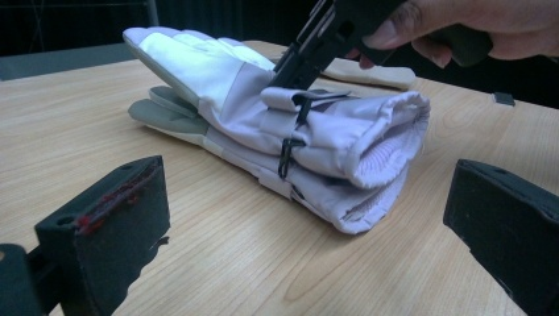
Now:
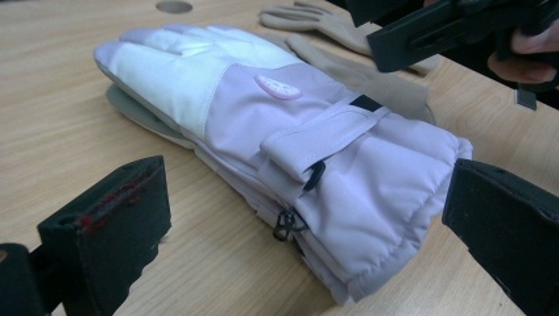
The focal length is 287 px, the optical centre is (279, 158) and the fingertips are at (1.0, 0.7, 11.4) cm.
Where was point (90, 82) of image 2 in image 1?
[110, 118]
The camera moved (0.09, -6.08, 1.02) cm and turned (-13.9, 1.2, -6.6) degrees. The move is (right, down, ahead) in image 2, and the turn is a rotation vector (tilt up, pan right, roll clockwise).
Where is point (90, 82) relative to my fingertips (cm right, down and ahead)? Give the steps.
In image 1: (110, 118)
Lens distortion: small
Corrected for the turn = (110, 118) rotated by (13.9, -1.2, 6.6) degrees = (99, 20)
Disparity in y = 20 - 82 = -62 px
Pixels from centre = 20 - 158 = -138 px
Depth = (focal length · move down - pixels from centre · move ahead) / disparity = (287 · (-6.08) - (-138) · 1.02) / (-62) = (-1744.96 - (-140.76)) / (-62) = -1604.2 / (-62) = 25.9 cm
Right of the camera ≈ -17.3 cm
Down from the camera ≈ -6.9 cm
From the fingertips = (right, down, depth) - fingertips = (-17.3, -6.9, 25.9) - (1.0, 0.7, 11.4) = (-18.3, -7.6, 14.5) cm
Between the fingers? no
